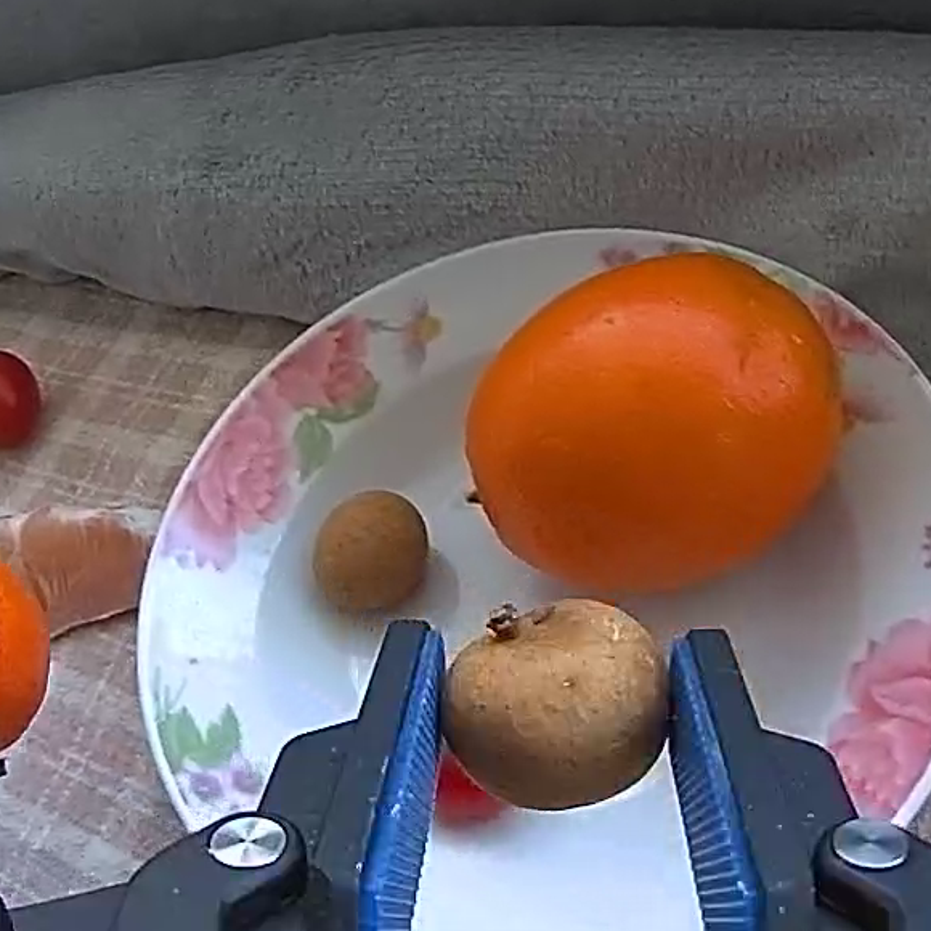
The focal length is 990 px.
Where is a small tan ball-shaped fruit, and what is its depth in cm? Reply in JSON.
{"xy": [371, 552], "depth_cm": 21.5}
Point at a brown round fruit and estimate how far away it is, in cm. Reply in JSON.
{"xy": [556, 702], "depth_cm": 11.1}
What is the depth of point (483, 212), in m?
0.249
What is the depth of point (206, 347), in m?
0.305
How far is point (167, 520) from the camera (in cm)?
21.7
